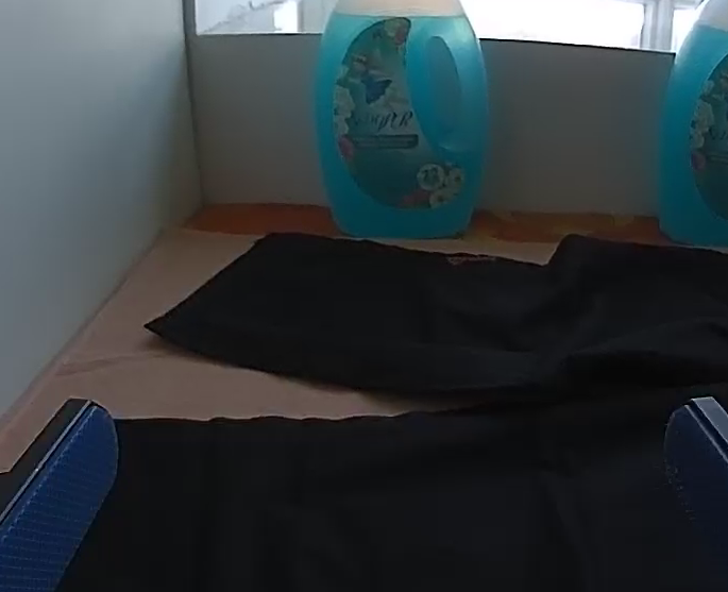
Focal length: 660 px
Work out how far pixel (173, 452) is from the camera's viewpoint. Give it in millimetres. -> 372 mm
Need depth of pixel (41, 193) from the camera. Give it in millimetres. -> 454 mm
What depth does the camera see pixel (258, 486) at in millimetres? -> 350 mm
Along the camera's depth axis, how much farther is pixel (502, 344) than pixel (171, 428) in millimetres? -> 61 mm
